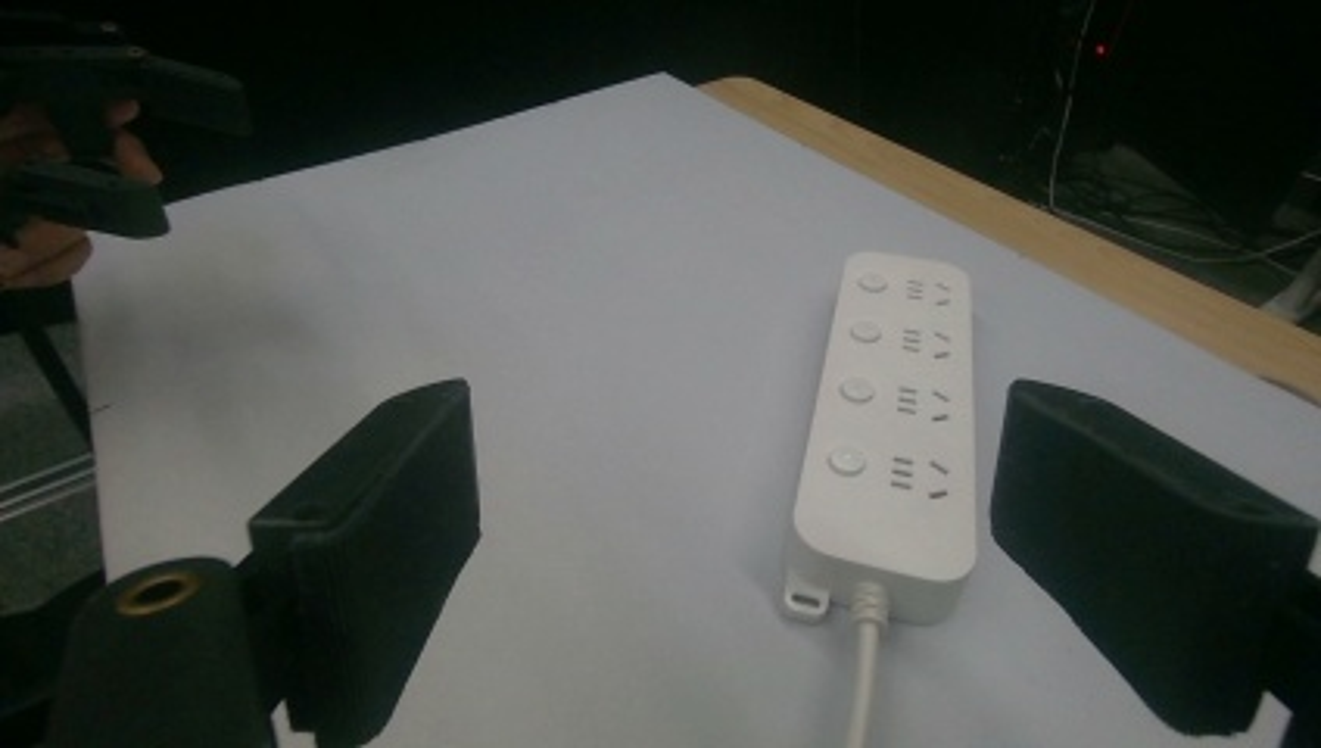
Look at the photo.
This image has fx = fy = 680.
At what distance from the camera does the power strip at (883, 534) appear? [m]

0.250

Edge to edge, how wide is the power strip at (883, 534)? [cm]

6.6

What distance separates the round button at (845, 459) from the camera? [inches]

10.8

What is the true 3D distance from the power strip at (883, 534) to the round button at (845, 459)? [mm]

35

